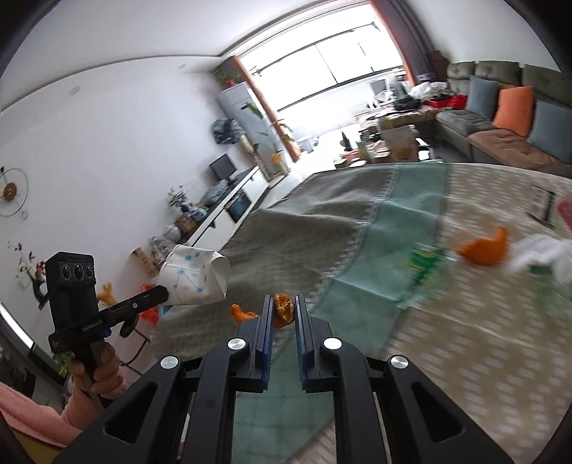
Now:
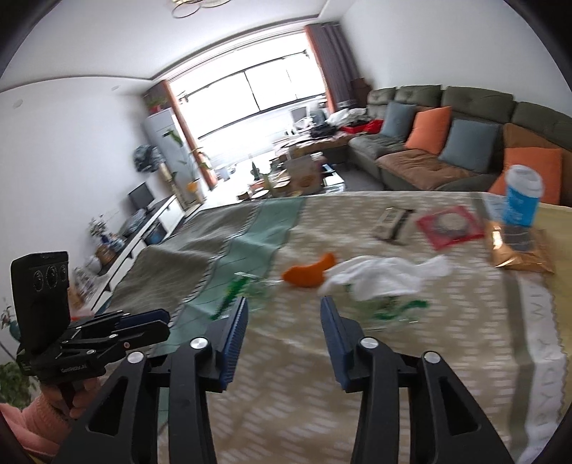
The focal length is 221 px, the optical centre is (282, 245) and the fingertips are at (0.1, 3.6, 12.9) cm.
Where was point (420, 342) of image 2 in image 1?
out of view
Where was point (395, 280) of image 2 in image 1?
out of view
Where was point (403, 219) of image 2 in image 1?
[550, 201]
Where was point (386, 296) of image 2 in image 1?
out of view
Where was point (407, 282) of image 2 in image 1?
out of view
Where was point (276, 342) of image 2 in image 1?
[469, 330]
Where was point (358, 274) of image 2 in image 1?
[560, 254]
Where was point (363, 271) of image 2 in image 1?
[564, 251]
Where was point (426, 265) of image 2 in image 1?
out of view
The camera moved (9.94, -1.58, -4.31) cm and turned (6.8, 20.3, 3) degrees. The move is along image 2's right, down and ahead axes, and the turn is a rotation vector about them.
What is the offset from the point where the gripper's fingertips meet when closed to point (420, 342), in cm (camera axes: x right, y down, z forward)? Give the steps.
Match in image 1: out of view, so can't triangulate
Depth ≈ 13.6 cm
Right of the camera ≈ 10.9 cm
Down from the camera ≈ 7.6 cm
Offset = (right, down, depth) - fingertips = (10.9, 7.6, 13.6) - (0.1, 3.6, 12.9) = (10.8, 4.0, 0.7) cm
Between the fingers? no
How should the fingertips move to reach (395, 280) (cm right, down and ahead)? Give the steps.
Match in image 1: out of view, so can't triangulate
Depth ≈ 13.8 cm
Right of the camera ≈ 7.9 cm
Down from the camera ≈ 2.4 cm
Offset = (right, down, depth) - fingertips = (7.9, 2.4, 13.8) - (0.1, 3.6, 12.9) = (7.8, -1.2, 0.9) cm
Between the fingers? no
